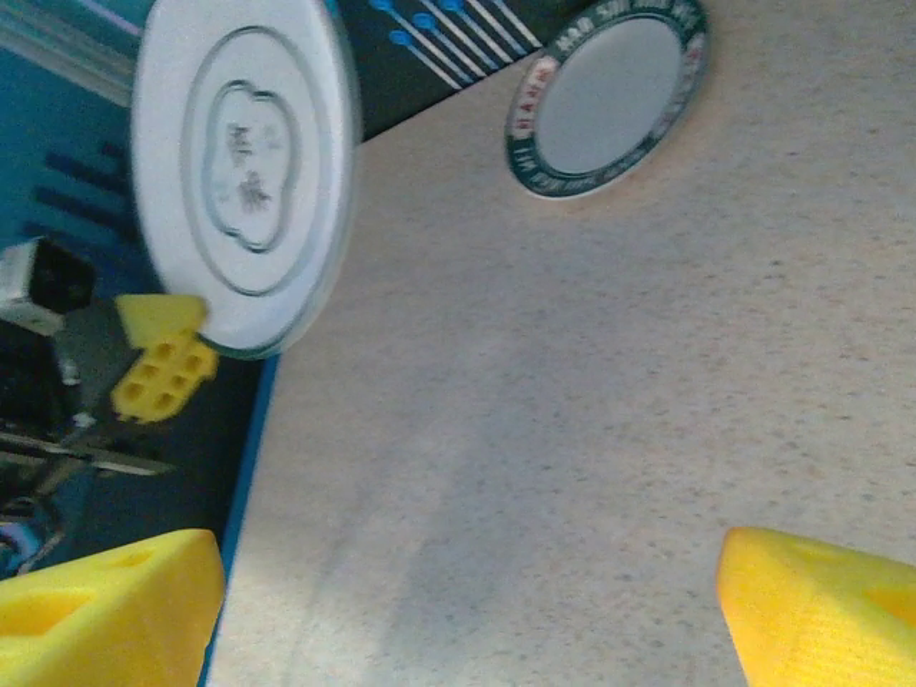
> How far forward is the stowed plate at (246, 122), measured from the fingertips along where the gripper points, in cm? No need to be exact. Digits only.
20
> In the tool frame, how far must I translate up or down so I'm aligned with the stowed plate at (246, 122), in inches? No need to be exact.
up 2
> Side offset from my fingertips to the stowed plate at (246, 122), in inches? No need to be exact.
left 4
